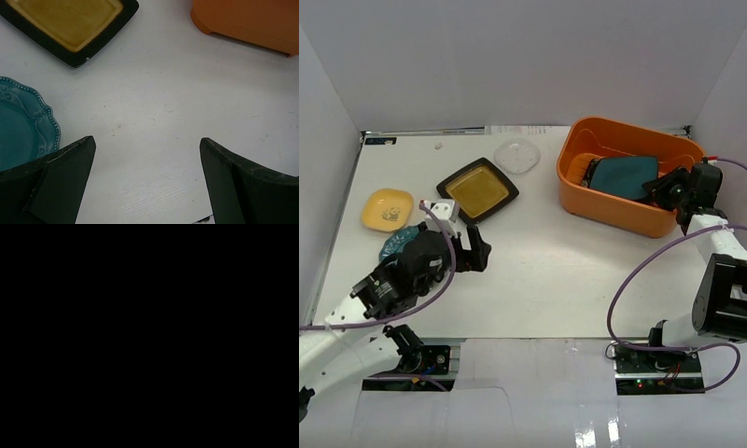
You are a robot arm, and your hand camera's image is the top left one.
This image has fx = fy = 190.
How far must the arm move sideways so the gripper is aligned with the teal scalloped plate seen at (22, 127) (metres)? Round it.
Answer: Approximately 0.20 m to the left.
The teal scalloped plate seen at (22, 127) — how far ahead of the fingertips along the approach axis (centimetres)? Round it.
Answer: 9 cm from the fingertips.
